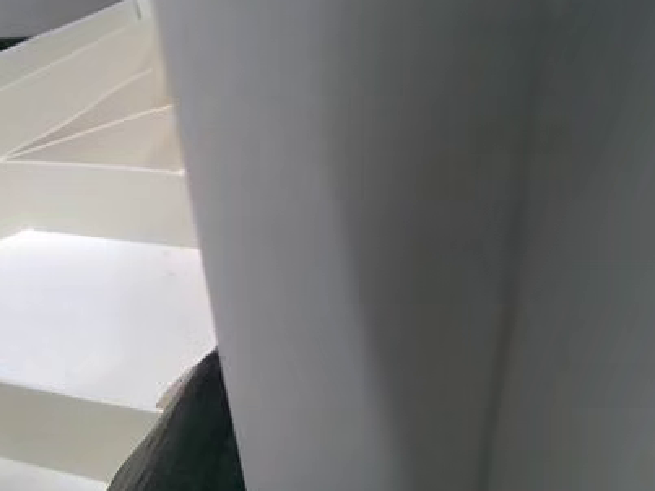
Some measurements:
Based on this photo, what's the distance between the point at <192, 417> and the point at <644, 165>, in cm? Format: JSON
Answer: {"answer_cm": 4.6}
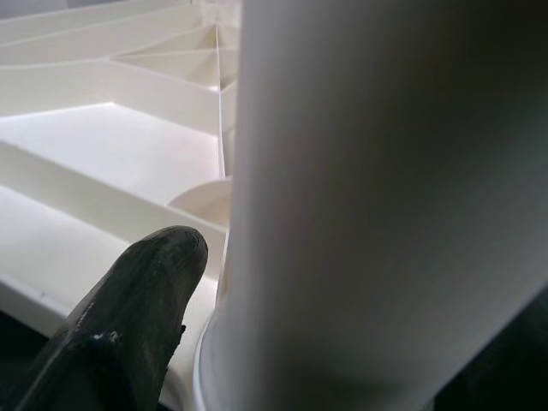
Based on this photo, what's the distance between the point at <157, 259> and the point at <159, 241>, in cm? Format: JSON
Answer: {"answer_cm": 0.7}
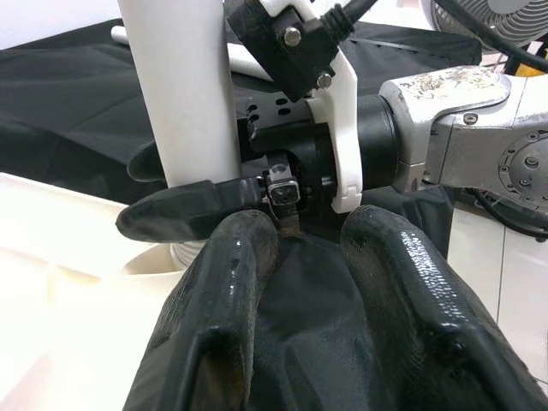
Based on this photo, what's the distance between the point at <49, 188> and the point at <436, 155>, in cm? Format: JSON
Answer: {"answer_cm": 24.8}
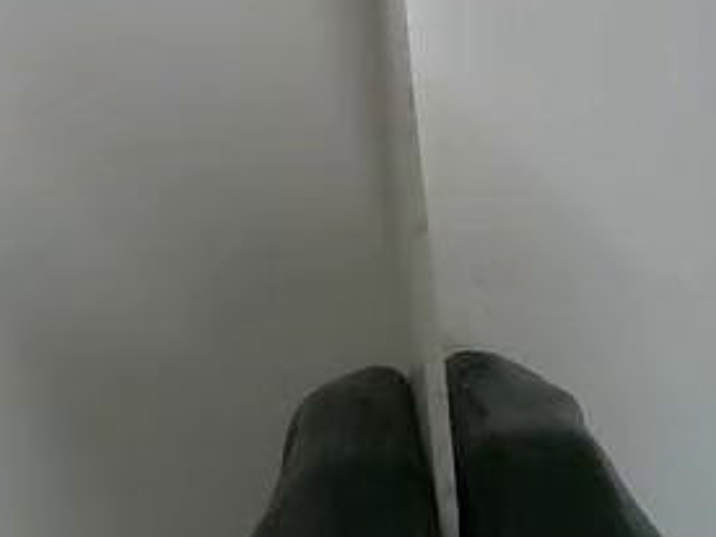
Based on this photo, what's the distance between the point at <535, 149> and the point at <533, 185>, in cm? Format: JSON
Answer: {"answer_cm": 0.4}
